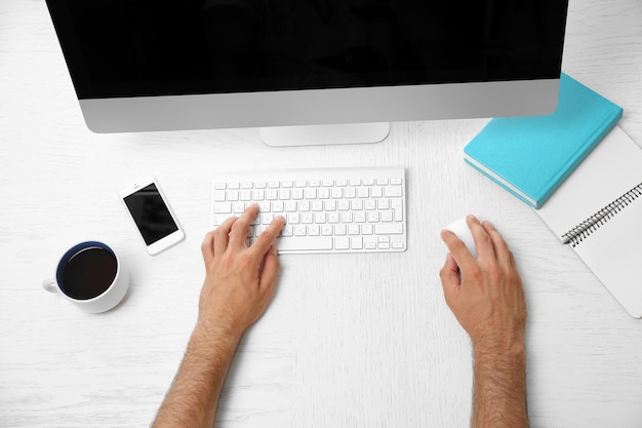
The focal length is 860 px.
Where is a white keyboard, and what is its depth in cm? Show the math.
Position in the image: (321, 206)
Edges: (212, 198), (405, 215)
Size in pixels = √((405 - 212)² + (215 - 198)²) = 194 px
Real size ≈ 28.3 cm
Distance from the camera = focal length × real size / size in pixels = 860 × 28.3 / 194 = 125.5 cm
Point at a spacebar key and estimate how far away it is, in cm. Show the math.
Position in the image: (304, 243)
Edges: (276, 244), (331, 242)
Size in pixels = √((331 - 276)² + (244 - 242)²) = 55 px
Real size ≈ 8.0 cm
Distance from the camera = focal length × real size / size in pixels = 860 × 8.0 / 55 = 125.1 cm
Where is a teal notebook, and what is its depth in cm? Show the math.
Position in the image: (544, 144)
Edges: (486, 174), (615, 105)
Size in pixels = √((615 - 486)² + (174 - 105)²) = 146 px
Real size ≈ 21.1 cm
Distance from the camera = focal length × real size / size in pixels = 860 × 21.1 / 146 = 124.3 cm
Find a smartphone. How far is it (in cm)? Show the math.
Position in the image: (152, 215)
Edges: (133, 182), (168, 247)
Size in pixels = √((168 - 133)² + (247 - 182)²) = 74 px
Real size ≈ 11.0 cm
Distance from the camera = focal length × real size / size in pixels = 860 × 11.0 / 74 = 127.8 cm
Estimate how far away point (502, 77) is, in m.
1.16
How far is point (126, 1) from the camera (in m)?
1.11
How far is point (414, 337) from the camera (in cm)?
119.1
